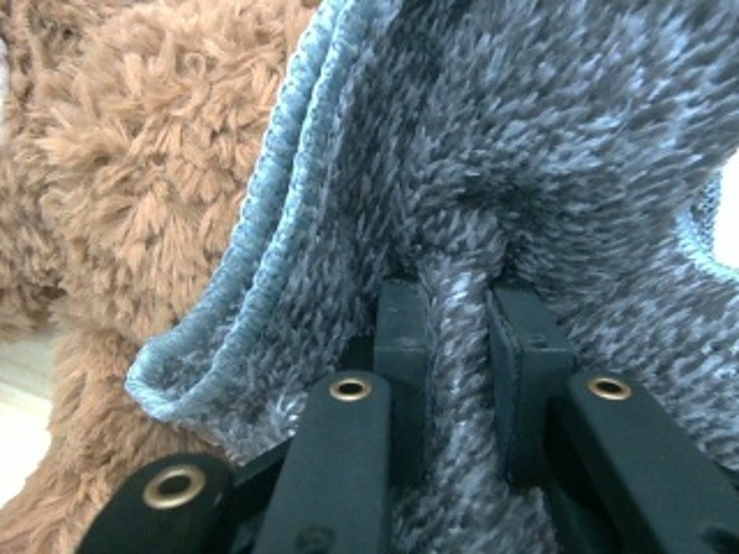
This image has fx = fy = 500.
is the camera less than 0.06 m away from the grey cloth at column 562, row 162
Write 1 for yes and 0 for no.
0
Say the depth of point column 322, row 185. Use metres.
0.083 m
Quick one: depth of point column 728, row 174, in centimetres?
21.8 cm
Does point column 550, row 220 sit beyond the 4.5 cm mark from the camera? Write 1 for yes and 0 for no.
1
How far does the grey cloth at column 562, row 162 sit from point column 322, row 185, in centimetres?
4.0 cm
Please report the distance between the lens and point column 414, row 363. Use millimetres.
73 mm
